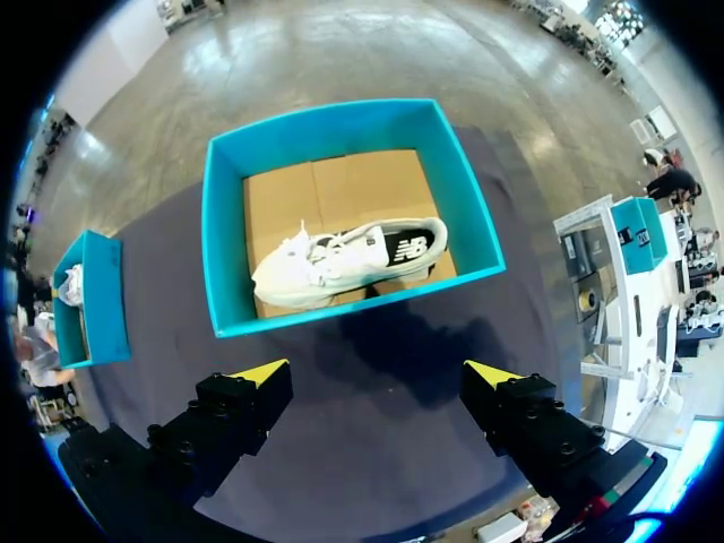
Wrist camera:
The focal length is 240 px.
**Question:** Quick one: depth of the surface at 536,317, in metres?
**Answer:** Roughly 0.427 metres

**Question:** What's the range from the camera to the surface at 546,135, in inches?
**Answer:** Roughly 62.1 inches

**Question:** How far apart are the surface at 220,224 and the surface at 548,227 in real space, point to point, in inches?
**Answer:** Roughly 26.3 inches

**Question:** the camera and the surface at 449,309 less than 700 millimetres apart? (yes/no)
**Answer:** Yes

